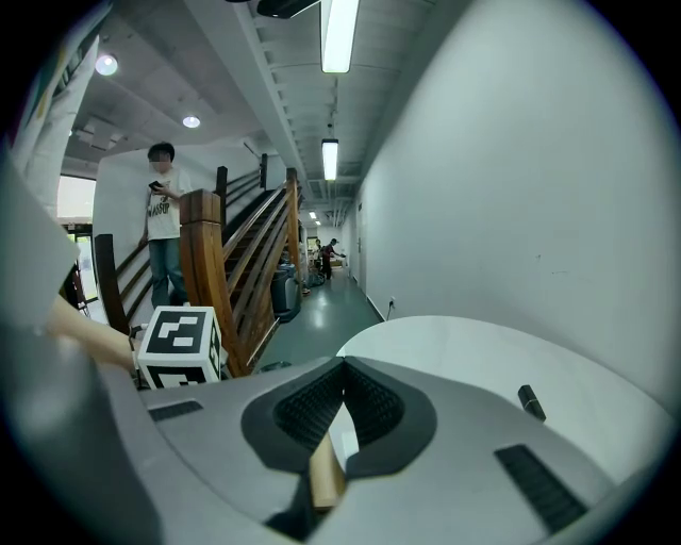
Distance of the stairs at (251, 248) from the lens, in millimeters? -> 1205 millimeters.
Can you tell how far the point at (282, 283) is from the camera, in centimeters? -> Depth: 208.0 centimeters.
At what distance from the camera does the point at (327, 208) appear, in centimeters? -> Close to 445.8 centimeters.
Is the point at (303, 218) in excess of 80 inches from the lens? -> Yes.
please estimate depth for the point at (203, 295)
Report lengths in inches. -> That's 25.9 inches.
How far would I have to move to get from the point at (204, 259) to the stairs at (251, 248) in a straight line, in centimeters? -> About 60.0 centimeters apart.
